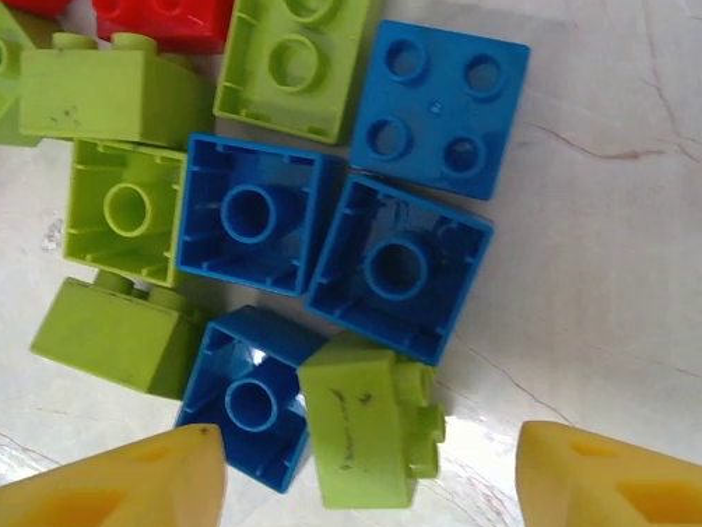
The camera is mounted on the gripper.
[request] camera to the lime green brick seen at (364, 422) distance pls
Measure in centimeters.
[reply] Looks like 11.4 centimeters.
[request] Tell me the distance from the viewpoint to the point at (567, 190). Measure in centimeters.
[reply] 12.5 centimeters, roughly.
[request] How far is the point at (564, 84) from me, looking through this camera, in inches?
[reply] It's 4.8 inches away.
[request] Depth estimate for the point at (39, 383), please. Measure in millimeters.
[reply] Approximately 175 millimeters.
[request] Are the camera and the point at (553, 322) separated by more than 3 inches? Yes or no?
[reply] yes
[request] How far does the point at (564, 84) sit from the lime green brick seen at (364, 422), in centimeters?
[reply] Around 8.7 centimeters, point to point.
